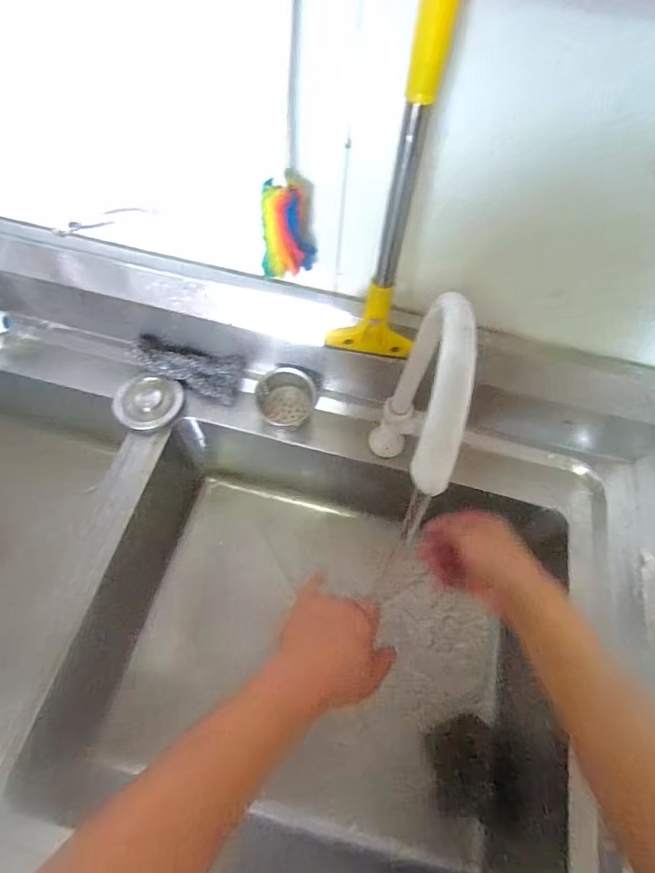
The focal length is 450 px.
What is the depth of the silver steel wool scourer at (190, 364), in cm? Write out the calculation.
Endpoints: (136, 355), (242, 383)
True size ~ 14.3 cm
Size in pixels = sqrt((242 - 136)**2 + (383 - 355)**2) = 110 px
Distance from the camera = focal length * true size / size in pixels = 450 * 14.3 / 110 = 58.5 cm
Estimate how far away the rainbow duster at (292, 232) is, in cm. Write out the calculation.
Endpoints: (293, 173), (294, 276)
True size ~ 9.5 cm
Size in pixels = sqrt((294 - 293)**2 + (276 - 173)**2) = 103 px
Distance from the camera = focal length * true size / size in pixels = 450 * 9.5 / 103 = 41.5 cm
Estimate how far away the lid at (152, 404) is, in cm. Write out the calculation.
Endpoints: (111, 403), (184, 403)
True size ~ 9.4 cm
Size in pixels = 184 - 111 = 73 px
Distance from the camera = focal length * true size / size in pixels = 450 * 9.4 / 73 = 57.9 cm
